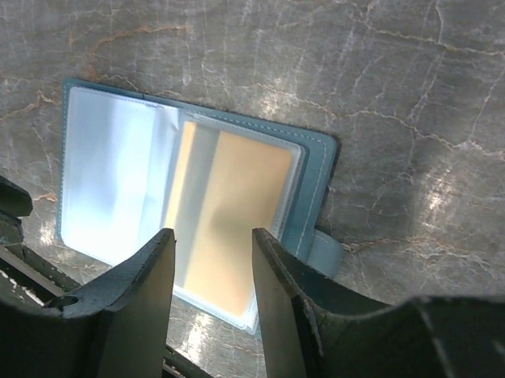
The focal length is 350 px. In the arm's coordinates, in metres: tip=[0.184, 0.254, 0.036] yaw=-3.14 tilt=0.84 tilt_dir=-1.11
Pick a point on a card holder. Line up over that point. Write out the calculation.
Card holder: pixel (209, 173)
Going straight down, the gripper lands at: (238, 223)
Gap right in the image ≈ -0.015 m
Gap up in the image ≈ 0.024 m
Image right, in the arm's axes = (cos(yaw), sin(yaw)) = (cos(-3.14), sin(-3.14)) = (-1.000, -0.002)
Image up, in the arm's axes = (-sin(yaw), cos(yaw)) = (0.002, -1.000)
Move = gap right × image right + gap up × image up = -0.015 × (-1.000, -0.002) + 0.024 × (0.002, -1.000) = (0.015, -0.024) m
New position = tip + move = (0.184, 0.254) + (0.015, -0.024) = (0.199, 0.230) m
Distance to move = √(0.015² + (-0.024)²) = 0.028 m
Lined up before moving (within 0.02 m)? 0.028 ≥ 0.02, so no
